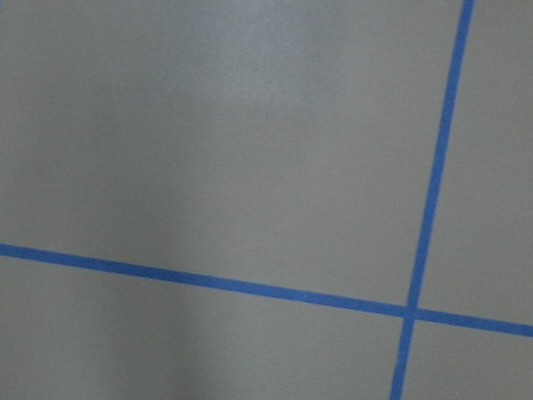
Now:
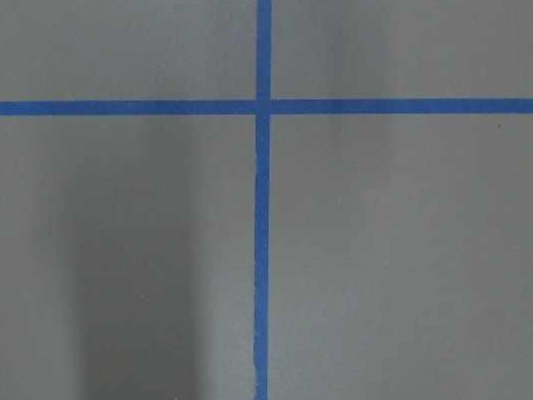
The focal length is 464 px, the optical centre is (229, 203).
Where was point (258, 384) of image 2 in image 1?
out of view
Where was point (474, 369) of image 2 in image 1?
out of view
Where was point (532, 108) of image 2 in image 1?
out of view
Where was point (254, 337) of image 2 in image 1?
out of view
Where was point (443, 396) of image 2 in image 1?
out of view
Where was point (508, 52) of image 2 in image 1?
out of view
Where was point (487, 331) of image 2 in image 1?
out of view
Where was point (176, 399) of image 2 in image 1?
out of view
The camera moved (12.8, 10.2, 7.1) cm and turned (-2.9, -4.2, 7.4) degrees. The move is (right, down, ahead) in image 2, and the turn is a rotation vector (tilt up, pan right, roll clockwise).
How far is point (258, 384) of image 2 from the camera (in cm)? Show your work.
Same point in image 1: out of view, so can't triangulate
Depth by eye ≈ 33.5 cm
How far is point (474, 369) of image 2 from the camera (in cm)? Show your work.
Same point in image 1: out of view, so can't triangulate
Depth by eye ≈ 32.8 cm
